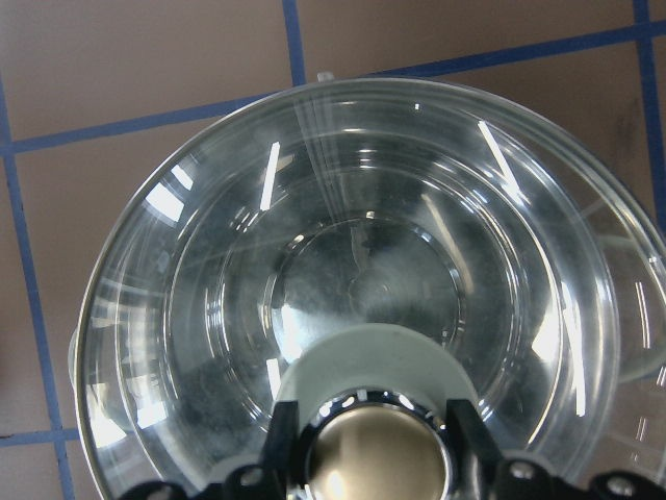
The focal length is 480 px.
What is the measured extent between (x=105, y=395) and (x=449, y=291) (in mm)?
193

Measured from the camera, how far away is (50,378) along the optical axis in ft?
1.287

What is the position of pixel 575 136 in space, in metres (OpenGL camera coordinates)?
(0.167, 0.077, -0.338)

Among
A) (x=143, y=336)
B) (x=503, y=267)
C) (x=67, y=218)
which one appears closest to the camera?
(x=143, y=336)

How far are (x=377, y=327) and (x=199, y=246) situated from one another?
0.128 m

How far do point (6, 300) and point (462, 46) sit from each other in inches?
16.11

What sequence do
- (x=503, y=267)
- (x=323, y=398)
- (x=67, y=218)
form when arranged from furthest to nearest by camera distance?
(x=67, y=218), (x=503, y=267), (x=323, y=398)

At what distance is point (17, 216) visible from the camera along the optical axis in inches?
15.25

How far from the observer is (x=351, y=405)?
0.137 metres

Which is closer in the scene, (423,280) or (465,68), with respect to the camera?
(423,280)

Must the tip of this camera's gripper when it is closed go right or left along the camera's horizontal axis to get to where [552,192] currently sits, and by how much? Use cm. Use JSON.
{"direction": "right", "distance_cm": 8.5}

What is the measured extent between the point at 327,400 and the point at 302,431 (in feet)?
0.037

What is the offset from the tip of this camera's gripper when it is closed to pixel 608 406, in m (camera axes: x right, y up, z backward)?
(0.110, -0.012, -0.055)

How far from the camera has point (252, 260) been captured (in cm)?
28.7

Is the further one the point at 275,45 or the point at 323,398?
the point at 275,45

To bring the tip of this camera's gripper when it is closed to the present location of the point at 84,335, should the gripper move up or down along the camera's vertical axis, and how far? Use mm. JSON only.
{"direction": "up", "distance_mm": 23}

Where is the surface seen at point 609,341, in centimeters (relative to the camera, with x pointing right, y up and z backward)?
(12.3, -4.3, -21.8)

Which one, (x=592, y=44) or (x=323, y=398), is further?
(x=592, y=44)

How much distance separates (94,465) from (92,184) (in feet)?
0.814

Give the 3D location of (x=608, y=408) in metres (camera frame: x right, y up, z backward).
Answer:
(0.121, -0.073, -0.215)

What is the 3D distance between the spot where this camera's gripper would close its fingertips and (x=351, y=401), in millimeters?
28

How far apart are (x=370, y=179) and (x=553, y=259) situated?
0.343ft

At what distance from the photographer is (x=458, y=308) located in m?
0.293

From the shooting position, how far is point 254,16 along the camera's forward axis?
1.171 ft

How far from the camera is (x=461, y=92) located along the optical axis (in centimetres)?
19.9

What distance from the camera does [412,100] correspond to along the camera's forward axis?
212 mm

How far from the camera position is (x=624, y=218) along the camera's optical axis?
0.188 meters
